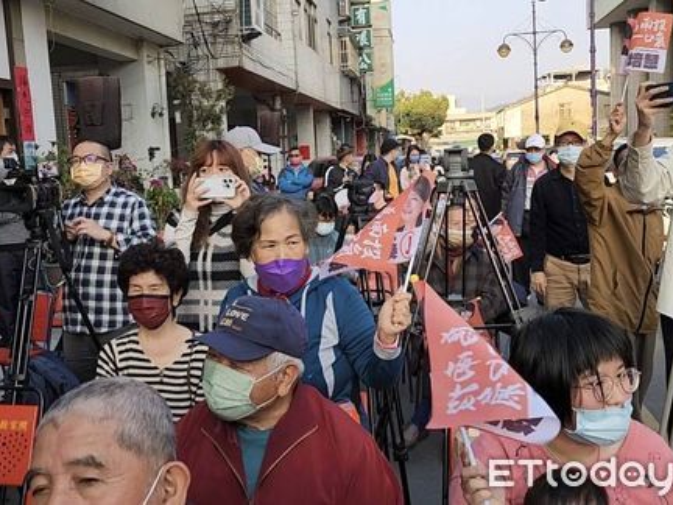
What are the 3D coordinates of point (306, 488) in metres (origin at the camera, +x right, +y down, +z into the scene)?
(-0.08, 0.60, 1.94)

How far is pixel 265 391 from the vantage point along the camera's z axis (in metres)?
2.03

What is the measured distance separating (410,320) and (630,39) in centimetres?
157

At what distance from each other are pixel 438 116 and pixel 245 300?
7181 centimetres

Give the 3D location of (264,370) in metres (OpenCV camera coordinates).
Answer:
(-0.19, 0.32, 2.03)

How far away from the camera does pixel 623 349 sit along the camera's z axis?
2.03 metres

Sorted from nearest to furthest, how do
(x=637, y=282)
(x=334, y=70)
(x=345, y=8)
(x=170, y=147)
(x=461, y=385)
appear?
(x=461, y=385) < (x=637, y=282) < (x=170, y=147) < (x=334, y=70) < (x=345, y=8)

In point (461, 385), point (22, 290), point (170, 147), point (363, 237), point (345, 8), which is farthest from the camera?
point (345, 8)

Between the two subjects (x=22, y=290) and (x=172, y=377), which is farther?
(x=22, y=290)

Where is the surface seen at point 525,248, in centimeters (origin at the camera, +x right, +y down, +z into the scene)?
(192, -4, 781)

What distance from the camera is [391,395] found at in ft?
11.3

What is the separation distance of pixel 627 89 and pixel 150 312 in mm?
2124

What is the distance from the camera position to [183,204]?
12.2 feet

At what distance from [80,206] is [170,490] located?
2.65 meters

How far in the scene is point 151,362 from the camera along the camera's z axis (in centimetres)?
298

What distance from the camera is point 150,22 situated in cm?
1227

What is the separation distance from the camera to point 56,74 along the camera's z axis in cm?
1361

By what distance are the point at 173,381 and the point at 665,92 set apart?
2111 mm

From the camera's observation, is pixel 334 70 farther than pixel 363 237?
Yes

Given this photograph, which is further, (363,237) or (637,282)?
(637,282)

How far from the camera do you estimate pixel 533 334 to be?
2.07m

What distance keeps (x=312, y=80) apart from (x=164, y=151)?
1164 centimetres

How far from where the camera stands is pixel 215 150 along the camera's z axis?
365cm
